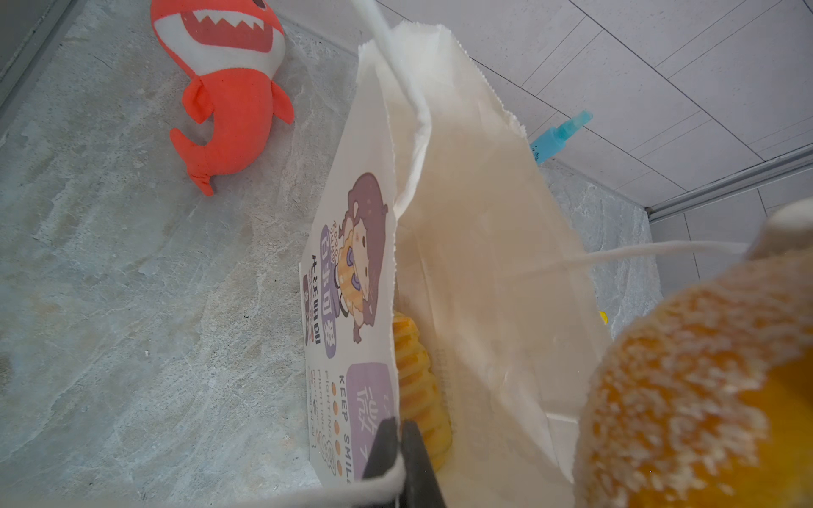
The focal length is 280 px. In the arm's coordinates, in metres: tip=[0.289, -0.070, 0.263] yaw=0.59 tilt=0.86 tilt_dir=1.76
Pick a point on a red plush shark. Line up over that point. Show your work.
Red plush shark: at (225, 88)
Where the gripper would land: (354, 413)
Offset right in the picture ~ -0.105 m
Offset up in the picture ~ 0.276 m
Picture right, in the arm's axes = (cos(yaw), sin(yaw)) = (cos(0.59), sin(0.59)) = (0.831, 0.556)
Picture up, in the arm's axes = (-sin(yaw), cos(yaw)) = (-0.556, 0.831)
Move = offset right * picture right + offset up * picture up = -0.105 * (0.831, 0.556) + 0.276 * (-0.556, 0.831) = (-0.241, 0.171) m
New position = tip + move = (0.289, -0.070) + (-0.241, 0.171) = (0.048, 0.101) m
Length of the move = sqrt((-0.241)**2 + 0.171**2) = 0.296 m
Lined up to begin with (within 0.02 m)? 0.296 >= 0.02, so no
